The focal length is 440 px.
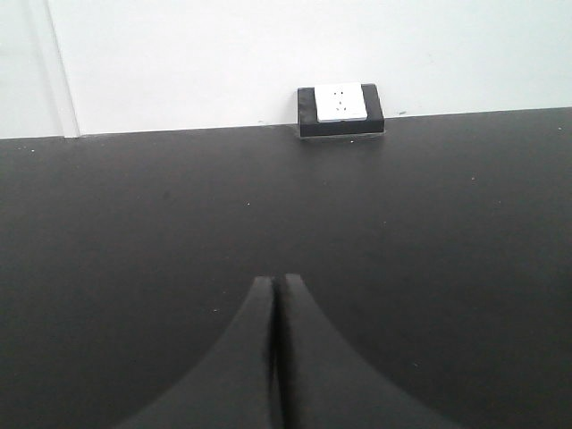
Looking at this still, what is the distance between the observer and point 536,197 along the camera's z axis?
522 mm

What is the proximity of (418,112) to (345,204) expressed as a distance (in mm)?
416

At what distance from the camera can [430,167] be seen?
0.623 meters

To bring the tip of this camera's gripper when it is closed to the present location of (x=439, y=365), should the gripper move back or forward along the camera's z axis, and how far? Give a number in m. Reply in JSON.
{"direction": "forward", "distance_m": 0.186}

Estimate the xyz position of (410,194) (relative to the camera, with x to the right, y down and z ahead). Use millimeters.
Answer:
(169, 0, 548)

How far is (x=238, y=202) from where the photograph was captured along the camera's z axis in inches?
21.91

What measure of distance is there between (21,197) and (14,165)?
0.475 feet

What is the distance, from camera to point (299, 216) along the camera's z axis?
0.513 meters

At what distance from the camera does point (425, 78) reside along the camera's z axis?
83.1 centimetres

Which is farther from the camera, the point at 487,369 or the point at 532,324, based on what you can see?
the point at 532,324

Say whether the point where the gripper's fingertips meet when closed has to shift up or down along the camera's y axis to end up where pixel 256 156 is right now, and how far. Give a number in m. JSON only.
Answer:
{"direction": "up", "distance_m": 0.090}

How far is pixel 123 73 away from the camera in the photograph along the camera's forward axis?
814 mm

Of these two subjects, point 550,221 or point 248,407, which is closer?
point 248,407

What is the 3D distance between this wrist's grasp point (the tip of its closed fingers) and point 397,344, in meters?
0.239

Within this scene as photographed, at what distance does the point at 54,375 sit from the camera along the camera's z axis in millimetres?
317

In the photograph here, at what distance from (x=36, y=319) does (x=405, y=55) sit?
0.721m

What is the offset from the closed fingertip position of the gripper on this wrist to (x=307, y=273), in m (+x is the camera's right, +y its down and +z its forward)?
(0.029, 0.044, 0.292)

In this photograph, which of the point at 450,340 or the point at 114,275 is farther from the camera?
the point at 114,275

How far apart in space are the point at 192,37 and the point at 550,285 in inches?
26.38

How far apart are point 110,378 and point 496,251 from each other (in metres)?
0.359

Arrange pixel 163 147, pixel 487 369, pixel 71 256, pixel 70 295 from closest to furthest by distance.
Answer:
pixel 487 369 < pixel 70 295 < pixel 71 256 < pixel 163 147

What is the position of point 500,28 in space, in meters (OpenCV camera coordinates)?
(0.404, -0.300, 0.794)

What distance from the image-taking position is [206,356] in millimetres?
76

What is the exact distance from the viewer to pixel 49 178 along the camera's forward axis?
66.1 centimetres

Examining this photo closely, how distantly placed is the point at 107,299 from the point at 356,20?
0.635 metres

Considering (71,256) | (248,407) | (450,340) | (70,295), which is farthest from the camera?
(71,256)

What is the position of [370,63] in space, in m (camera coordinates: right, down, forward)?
(0.176, -0.245, 0.818)
